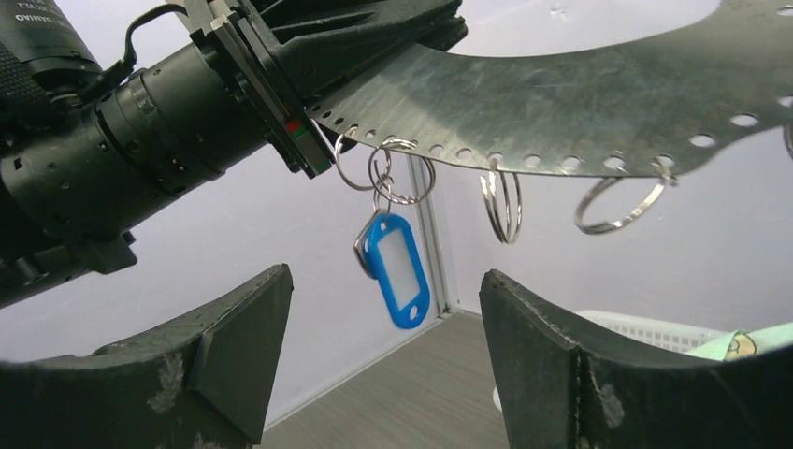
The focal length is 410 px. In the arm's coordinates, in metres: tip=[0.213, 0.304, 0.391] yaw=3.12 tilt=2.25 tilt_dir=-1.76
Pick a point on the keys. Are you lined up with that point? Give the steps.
Keys: at (396, 267)
Going straight down, the gripper lands at: (383, 278)
Offset right in the image ≈ 0.005 m
Offset up in the image ≈ 0.000 m
Image right, in the arm's axes = (cos(yaw), sin(yaw)) = (cos(3.12), sin(3.12)) = (-1.000, 0.022)
Image up, in the arm's axes = (-sin(yaw), cos(yaw)) = (-0.022, -1.000)
Move = offset right * image right + offset up * image up = 0.005 * (-1.000, 0.022) + 0.000 * (-0.022, -1.000) = (-0.005, 0.000) m
Target = tip + move = (0.213, 0.304) + (-0.005, 0.000) = (0.208, 0.304) m
Distance to move = sqrt((-0.005)^2 + 0.000^2) = 0.005 m
Lined up (within 0.02 m)? 0.005 < 0.02, so yes
